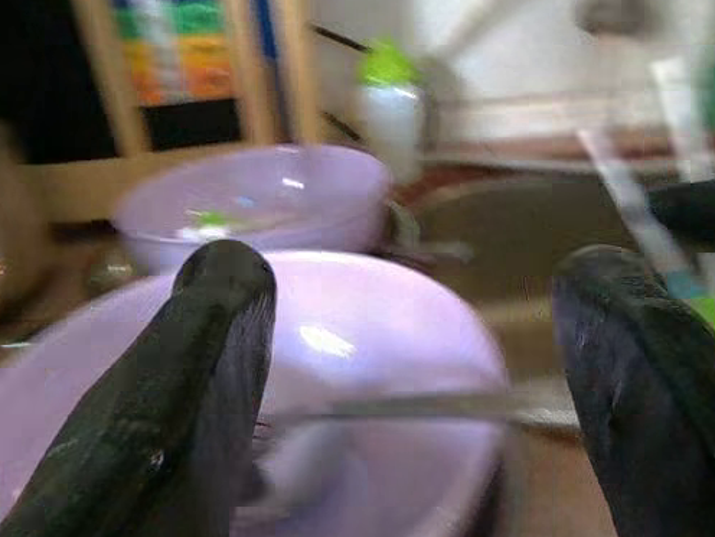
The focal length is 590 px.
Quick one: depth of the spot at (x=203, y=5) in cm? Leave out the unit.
35.8

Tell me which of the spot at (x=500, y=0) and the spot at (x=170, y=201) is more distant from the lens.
spot at (x=500, y=0)

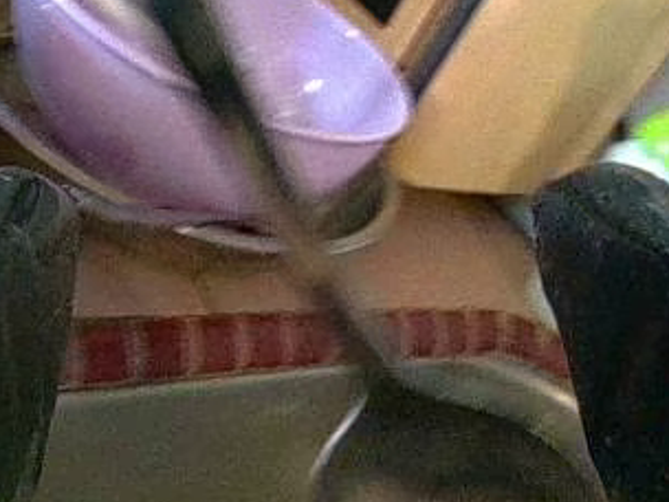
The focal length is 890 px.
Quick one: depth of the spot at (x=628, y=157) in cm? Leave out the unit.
35.1

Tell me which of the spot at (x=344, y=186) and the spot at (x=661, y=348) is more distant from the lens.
spot at (x=344, y=186)

